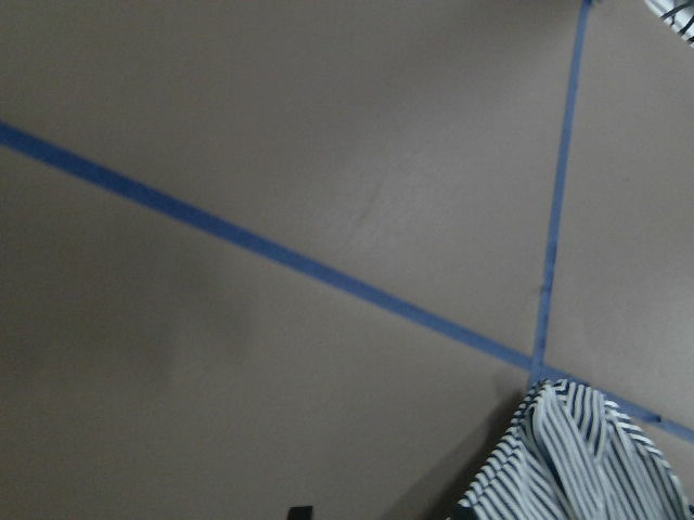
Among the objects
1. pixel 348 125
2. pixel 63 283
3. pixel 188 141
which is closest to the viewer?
pixel 63 283

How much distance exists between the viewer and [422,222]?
12.12 inches

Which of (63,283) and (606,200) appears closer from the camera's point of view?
(63,283)

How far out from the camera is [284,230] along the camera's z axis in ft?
0.86

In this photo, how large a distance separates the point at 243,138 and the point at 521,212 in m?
0.20

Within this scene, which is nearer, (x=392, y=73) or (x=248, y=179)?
(x=248, y=179)

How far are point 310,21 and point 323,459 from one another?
24.5cm

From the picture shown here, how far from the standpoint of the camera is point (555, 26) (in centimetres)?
40.4

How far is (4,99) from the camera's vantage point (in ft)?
0.71

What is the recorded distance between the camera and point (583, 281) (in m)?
0.37

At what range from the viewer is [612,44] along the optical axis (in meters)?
0.43

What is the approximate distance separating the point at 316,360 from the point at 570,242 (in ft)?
0.72

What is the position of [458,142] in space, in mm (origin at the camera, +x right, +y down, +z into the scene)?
(73, -80, 333)

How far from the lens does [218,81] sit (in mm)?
262

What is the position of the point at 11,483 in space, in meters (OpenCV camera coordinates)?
(-0.132, 0.087, 0.197)

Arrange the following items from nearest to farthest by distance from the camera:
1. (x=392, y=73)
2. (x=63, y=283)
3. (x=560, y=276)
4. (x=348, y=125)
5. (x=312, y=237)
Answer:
(x=63, y=283) < (x=312, y=237) < (x=348, y=125) < (x=392, y=73) < (x=560, y=276)

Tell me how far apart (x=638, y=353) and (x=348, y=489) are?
0.837 feet

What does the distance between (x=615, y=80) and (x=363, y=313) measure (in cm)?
32.4

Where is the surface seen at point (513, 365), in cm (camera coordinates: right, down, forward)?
(10.5, 6.5, 32.0)

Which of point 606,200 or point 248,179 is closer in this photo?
point 248,179

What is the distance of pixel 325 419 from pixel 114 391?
3.95 inches

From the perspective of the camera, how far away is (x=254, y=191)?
259 millimetres

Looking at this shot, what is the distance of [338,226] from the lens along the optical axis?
0.28 m
